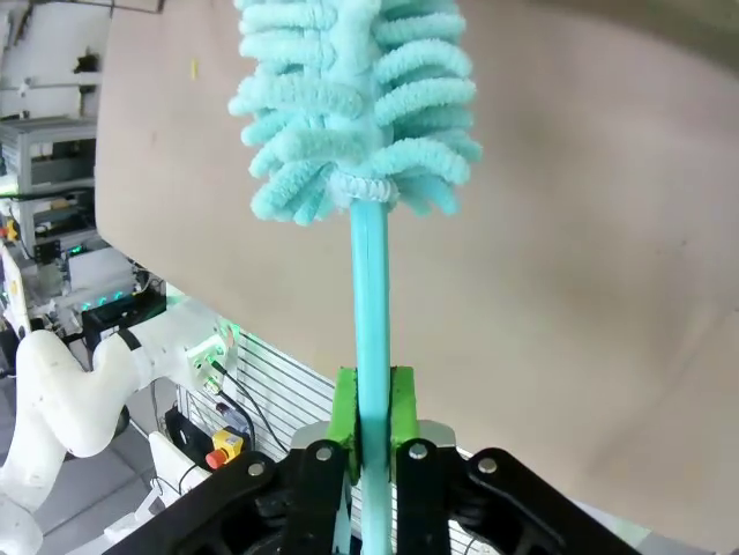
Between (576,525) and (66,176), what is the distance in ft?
8.060

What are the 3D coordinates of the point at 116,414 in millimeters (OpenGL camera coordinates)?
(-436, -222, -600)

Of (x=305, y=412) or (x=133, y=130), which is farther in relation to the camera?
(x=305, y=412)

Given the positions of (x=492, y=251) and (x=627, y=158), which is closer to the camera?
(x=627, y=158)

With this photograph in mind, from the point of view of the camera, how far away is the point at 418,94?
9.3 centimetres

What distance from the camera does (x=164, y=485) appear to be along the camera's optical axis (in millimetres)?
988

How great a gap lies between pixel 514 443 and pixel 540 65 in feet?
1.211

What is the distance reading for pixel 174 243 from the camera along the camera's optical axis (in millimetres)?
594

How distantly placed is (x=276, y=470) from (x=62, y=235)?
7.559 ft

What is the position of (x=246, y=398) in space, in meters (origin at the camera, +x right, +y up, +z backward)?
(-0.264, -0.241, -0.843)

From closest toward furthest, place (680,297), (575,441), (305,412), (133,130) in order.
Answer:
(680,297) → (575,441) → (133,130) → (305,412)

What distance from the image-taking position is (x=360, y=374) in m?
0.119

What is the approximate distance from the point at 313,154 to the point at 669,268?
328 mm

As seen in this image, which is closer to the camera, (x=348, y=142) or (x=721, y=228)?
(x=348, y=142)

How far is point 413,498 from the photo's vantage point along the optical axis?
85 mm

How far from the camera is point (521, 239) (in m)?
0.348

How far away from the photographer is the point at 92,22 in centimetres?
205.5

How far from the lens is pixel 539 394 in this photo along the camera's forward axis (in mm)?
378

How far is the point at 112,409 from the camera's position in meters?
0.587

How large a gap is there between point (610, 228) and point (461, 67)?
27.7 centimetres

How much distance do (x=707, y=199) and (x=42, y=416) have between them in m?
0.918

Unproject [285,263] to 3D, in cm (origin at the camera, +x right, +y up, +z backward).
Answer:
(-10.1, 2.7, -49.0)

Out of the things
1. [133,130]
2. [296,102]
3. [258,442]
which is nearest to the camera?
[296,102]
